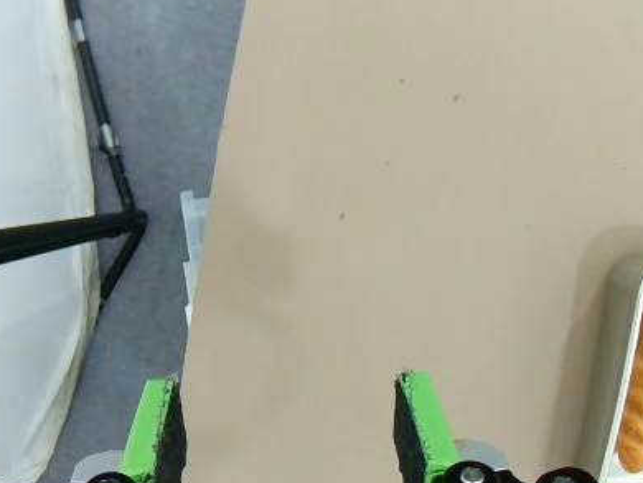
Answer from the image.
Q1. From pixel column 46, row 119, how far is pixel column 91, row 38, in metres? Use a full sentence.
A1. Measured point to point, pixel column 46, row 119 and pixel column 91, row 38 are 0.23 meters apart.

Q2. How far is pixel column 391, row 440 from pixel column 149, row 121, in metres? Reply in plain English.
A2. Straight-line distance, pixel column 391, row 440 to pixel column 149, row 121: 1.07 meters.

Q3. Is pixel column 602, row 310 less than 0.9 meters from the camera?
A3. yes

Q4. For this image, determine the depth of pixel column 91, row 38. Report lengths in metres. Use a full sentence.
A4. The depth of pixel column 91, row 38 is 1.24 meters.

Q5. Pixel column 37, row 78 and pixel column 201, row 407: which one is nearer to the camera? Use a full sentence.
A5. Between pixel column 37, row 78 and pixel column 201, row 407, the lens is nearest to pixel column 201, row 407.

